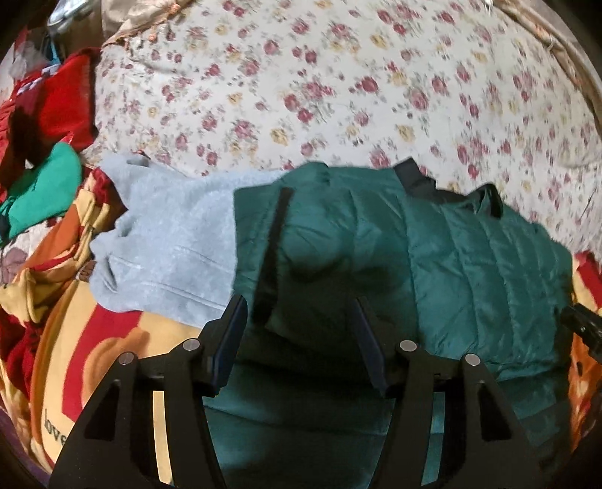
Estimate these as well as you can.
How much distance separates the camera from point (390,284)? Around 0.142 m.
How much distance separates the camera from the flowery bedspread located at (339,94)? Around 0.265 m.
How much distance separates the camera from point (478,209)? Around 0.232 m.
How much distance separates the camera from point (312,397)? Around 0.134 m.
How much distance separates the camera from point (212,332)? Around 0.085 m.
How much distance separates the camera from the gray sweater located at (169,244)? Around 0.220 m.
